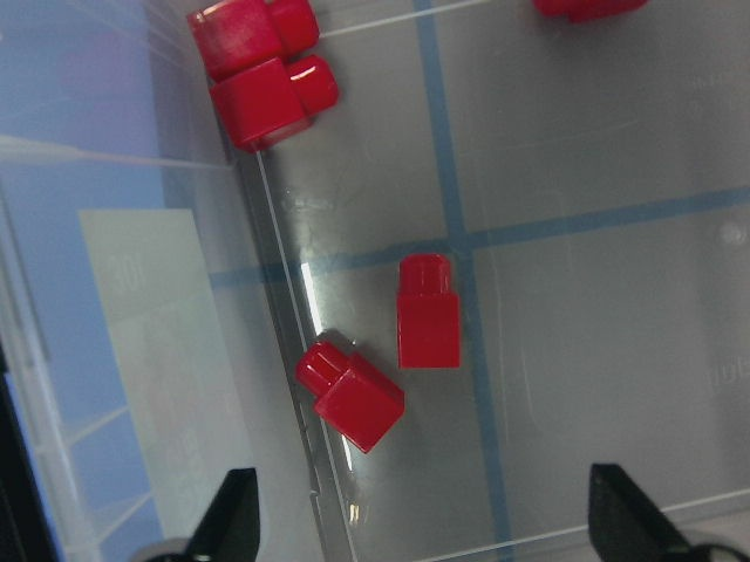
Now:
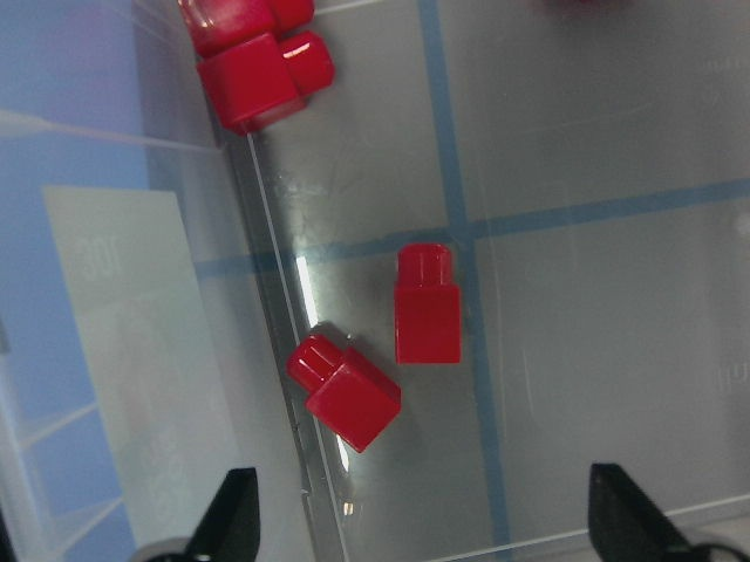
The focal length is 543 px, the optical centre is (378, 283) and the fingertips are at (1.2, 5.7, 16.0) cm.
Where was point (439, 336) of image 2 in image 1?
[439, 342]
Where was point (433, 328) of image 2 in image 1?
[433, 334]
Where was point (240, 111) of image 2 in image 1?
[250, 132]
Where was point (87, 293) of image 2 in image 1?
[117, 306]
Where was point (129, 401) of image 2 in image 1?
[155, 404]
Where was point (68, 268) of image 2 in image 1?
[101, 284]
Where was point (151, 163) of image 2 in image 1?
[168, 182]
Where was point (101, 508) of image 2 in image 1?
[133, 503]
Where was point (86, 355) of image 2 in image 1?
[117, 362]
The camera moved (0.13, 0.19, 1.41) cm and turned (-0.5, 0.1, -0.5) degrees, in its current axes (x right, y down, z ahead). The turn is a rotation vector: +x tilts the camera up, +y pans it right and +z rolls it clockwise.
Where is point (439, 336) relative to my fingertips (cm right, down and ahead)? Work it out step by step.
In image 1: (439, 342)
Lens distortion: small
Corrected for the turn = (439, 342) rotated by (0.5, -0.1, 0.5) degrees = (437, 338)
Shift in x = 437 - 439 = -2 px, too small to triangulate
Estimated depth ~ 25.6 cm
Right of the camera = (x - centre x) * depth / focal length = (439 - 378) * 25.6 / 543 = 2.9 cm
Down from the camera = (y - centre y) * depth / focal length = (336 - 283) * 25.6 / 543 = 2.5 cm
From the fingertips = (right, down, depth) - fingertips = (2.9, 2.5, 25.6) - (1.2, 5.7, 16.0) = (1.7, -3.2, 9.6) cm
Between the fingers? no
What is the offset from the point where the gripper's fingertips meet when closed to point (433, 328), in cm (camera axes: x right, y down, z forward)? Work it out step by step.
In image 1: (433, 334)
Lens distortion: small
Corrected for the turn = (433, 334) rotated by (0.5, -0.1, 0.5) degrees = (432, 330)
Shift in y = 330 - 328 = 2 px, too small to triangulate
Estimated depth ~ 25.6 cm
Right of the camera = (x - centre x) * depth / focal length = (433 - 378) * 25.6 / 543 = 2.6 cm
Down from the camera = (y - centre y) * depth / focal length = (328 - 283) * 25.6 / 543 = 2.1 cm
From the fingertips = (right, down, depth) - fingertips = (2.6, 2.1, 25.6) - (1.2, 5.7, 16.0) = (1.4, -3.6, 9.6) cm
Between the fingers? no
